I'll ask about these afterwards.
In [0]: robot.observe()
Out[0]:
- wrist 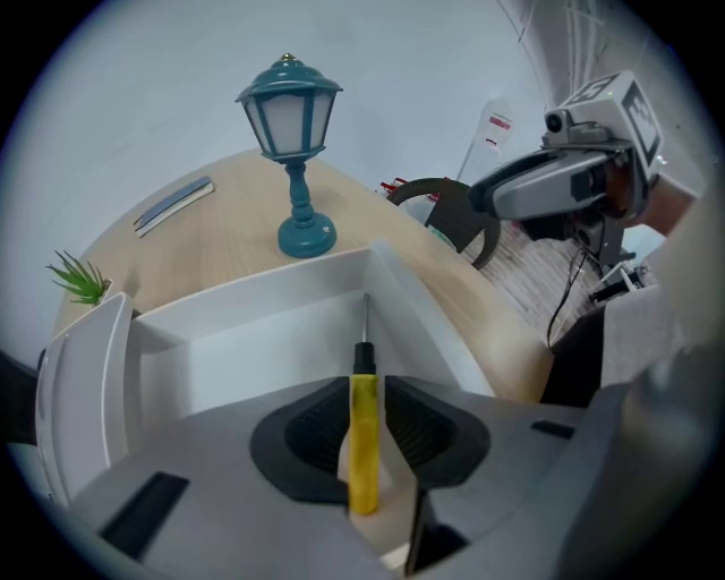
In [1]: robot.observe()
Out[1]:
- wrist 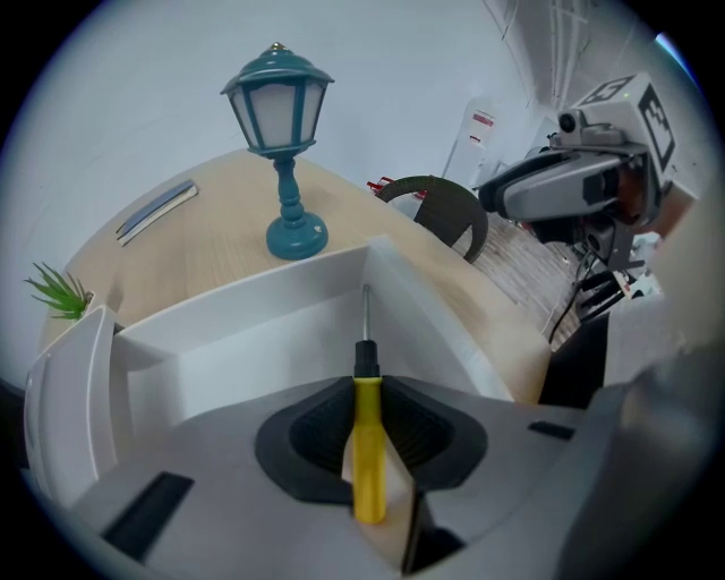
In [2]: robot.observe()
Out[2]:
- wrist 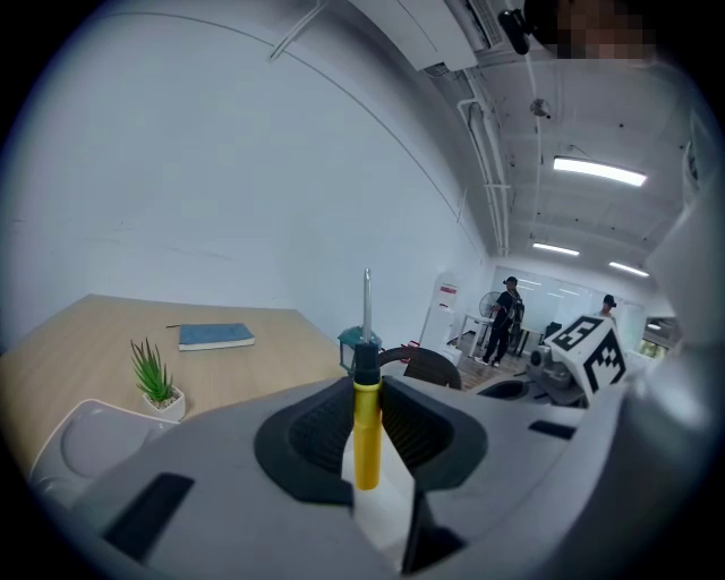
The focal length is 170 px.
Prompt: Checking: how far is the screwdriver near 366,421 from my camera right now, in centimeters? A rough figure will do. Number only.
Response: 10

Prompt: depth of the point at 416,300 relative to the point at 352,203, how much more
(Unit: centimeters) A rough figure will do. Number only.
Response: 84

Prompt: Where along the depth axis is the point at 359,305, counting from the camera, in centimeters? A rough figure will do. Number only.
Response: 122

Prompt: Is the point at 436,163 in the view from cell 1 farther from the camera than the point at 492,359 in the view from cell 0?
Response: Yes

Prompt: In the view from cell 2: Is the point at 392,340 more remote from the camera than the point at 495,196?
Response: No

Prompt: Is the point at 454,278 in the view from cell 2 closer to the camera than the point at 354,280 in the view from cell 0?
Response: No

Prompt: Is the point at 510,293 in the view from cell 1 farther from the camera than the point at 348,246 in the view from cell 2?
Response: Yes

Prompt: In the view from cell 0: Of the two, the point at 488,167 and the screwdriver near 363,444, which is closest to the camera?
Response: screwdriver near 363,444

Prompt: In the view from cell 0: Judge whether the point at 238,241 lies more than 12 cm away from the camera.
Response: Yes

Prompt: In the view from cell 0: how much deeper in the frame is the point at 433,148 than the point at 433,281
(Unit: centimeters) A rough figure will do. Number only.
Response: 82

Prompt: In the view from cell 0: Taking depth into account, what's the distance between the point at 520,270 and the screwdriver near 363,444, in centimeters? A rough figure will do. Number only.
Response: 218

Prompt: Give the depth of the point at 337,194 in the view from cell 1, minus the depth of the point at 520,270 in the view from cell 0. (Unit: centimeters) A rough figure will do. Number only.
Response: -118

